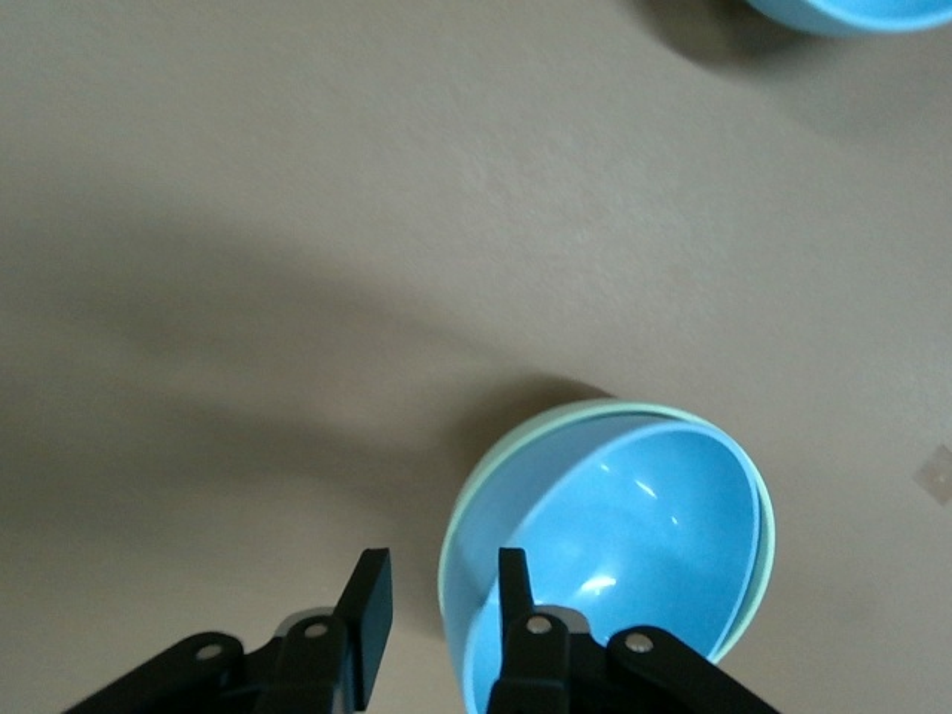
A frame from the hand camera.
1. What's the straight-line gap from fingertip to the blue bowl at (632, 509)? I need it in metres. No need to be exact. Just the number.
0.12
